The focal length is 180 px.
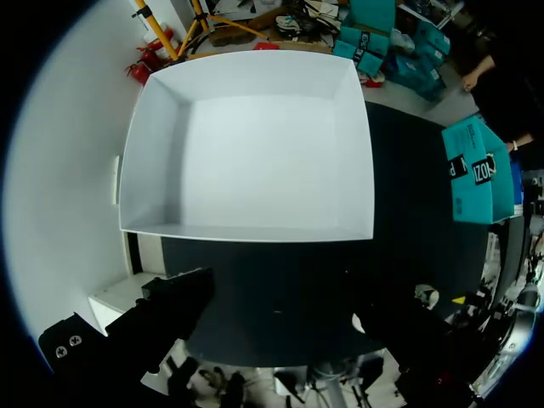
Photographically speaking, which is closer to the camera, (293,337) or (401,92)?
(293,337)

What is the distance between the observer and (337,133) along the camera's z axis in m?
0.332

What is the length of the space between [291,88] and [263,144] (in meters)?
0.140

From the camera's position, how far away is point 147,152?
273mm

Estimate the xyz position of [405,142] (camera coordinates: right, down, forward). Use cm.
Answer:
(32.2, -16.8, 34.6)

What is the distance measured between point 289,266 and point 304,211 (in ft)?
0.376

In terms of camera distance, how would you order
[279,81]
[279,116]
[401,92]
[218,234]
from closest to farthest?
[218,234] < [279,81] < [279,116] < [401,92]

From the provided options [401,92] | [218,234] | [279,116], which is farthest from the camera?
[401,92]

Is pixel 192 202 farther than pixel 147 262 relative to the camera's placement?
No

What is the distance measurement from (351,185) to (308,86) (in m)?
0.223

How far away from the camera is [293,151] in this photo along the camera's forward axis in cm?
34.5

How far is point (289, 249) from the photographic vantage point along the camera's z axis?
349 millimetres

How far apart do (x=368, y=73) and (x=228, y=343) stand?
167.5cm

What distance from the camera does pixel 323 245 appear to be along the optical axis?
0.348 metres

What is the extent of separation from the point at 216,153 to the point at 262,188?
123 millimetres

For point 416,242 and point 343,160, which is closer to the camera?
point 343,160

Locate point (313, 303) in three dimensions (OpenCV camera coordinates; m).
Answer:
(0.079, 0.204, 0.350)

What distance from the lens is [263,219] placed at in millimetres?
348

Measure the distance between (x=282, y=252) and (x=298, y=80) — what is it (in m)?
0.346

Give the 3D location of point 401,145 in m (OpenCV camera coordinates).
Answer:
(0.307, -0.156, 0.346)

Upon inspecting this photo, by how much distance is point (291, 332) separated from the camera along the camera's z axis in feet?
1.150

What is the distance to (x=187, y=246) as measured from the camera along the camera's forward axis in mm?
351

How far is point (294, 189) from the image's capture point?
1.137ft
